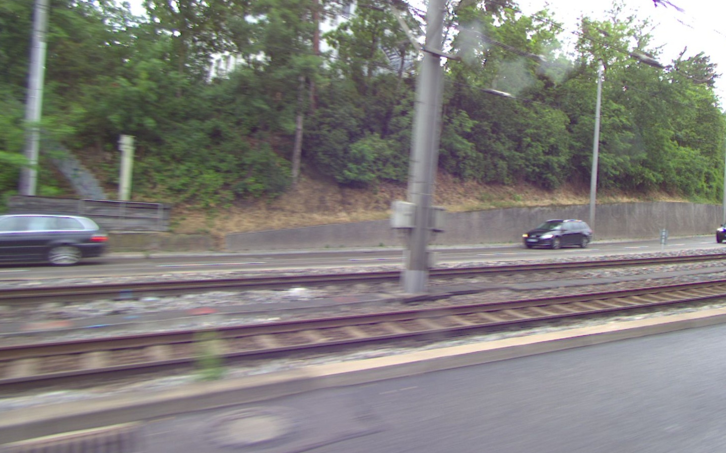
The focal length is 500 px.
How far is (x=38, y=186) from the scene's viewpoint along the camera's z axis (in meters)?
17.5

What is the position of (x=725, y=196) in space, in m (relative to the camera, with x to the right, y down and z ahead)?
(49.45, -3.97, 64.44)

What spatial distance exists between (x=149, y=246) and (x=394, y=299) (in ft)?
37.4

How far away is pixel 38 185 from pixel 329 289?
1336 centimetres

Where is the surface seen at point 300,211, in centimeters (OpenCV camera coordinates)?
(-266, -63, 2147)

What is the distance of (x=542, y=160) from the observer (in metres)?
31.6

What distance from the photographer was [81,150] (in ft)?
64.8

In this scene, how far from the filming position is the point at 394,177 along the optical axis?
83.9 feet

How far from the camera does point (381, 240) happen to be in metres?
22.2

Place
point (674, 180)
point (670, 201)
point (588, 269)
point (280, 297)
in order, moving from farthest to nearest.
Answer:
point (674, 180), point (670, 201), point (588, 269), point (280, 297)

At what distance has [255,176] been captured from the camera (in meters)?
21.7

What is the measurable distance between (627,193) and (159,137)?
3399cm

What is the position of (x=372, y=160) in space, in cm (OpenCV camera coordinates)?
(50, -317, 2468)

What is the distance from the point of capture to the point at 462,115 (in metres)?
26.4

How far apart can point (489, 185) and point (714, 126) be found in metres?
46.4

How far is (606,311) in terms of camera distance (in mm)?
8105

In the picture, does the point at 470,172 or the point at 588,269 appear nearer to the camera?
the point at 588,269

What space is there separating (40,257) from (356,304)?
35.2 ft

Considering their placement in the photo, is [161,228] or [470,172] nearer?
[161,228]

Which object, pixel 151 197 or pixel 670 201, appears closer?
pixel 151 197

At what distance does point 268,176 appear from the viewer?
21.3 meters

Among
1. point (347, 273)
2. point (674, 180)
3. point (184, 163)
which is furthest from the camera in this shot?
point (674, 180)

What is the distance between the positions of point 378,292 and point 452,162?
20.5 meters
